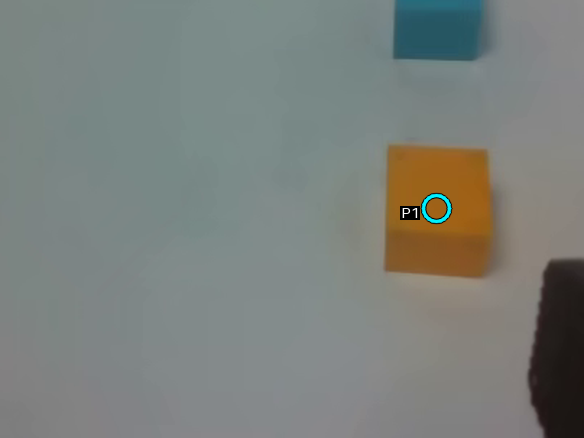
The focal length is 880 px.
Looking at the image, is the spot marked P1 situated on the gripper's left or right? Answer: right
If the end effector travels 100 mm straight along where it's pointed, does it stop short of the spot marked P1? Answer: yes
